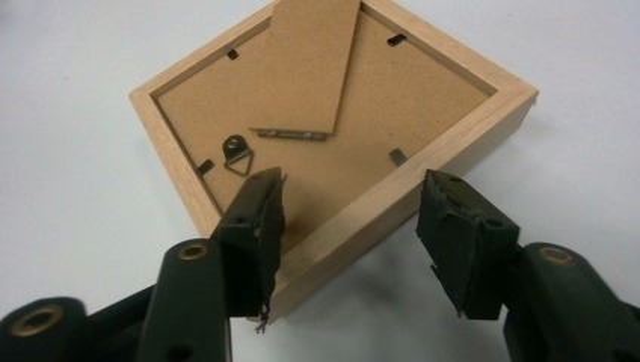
> which one is more distant the point at [379, 297] or the point at [80, 119]
Answer in a sentence.
The point at [80, 119] lies farther out.
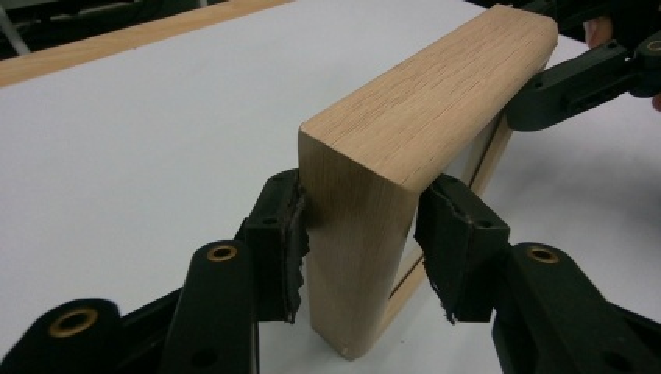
> which one is more distant the point at [326, 159] or the point at [636, 39]
Answer in a sentence.
The point at [636, 39] lies farther out.
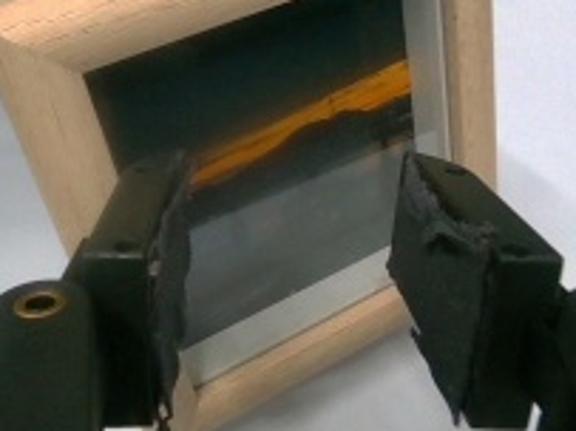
> which one is more distant the point at [446, 304] or the point at [336, 188]
Answer in a sentence.
The point at [336, 188] lies farther out.
